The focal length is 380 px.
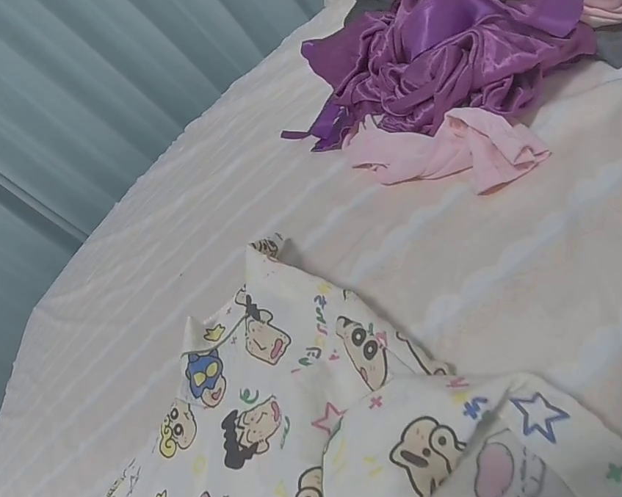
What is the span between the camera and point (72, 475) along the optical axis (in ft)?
1.24

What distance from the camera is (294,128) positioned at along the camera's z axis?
550 mm

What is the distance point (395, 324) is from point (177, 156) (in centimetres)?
88.7

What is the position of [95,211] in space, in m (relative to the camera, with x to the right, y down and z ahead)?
(-0.870, -0.173, 1.452)

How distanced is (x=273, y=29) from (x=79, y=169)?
2.918 ft

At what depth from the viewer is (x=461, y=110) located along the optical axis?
269 millimetres

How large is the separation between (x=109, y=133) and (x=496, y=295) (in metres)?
1.50

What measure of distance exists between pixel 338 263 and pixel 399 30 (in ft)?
0.74

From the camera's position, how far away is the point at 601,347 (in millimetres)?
152

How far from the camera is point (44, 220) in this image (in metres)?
1.40

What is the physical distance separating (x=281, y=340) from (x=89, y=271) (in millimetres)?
839

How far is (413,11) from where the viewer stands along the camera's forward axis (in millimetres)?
311

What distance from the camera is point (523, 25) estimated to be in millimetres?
251

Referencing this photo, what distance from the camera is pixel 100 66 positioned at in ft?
4.02

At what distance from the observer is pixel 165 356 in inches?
15.36

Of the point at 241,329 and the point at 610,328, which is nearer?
the point at 610,328

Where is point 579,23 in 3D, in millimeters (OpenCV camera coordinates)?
(205, -188, 246)

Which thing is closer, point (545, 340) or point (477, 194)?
point (545, 340)

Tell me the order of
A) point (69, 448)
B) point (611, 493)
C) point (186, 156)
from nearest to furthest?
1. point (611, 493)
2. point (69, 448)
3. point (186, 156)

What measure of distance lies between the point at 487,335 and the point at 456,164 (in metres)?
0.14

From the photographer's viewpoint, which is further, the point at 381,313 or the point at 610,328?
the point at 381,313

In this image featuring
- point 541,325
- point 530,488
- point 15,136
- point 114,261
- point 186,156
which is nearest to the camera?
point 530,488

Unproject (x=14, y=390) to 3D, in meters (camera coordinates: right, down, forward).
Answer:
(-0.832, 0.354, 0.848)
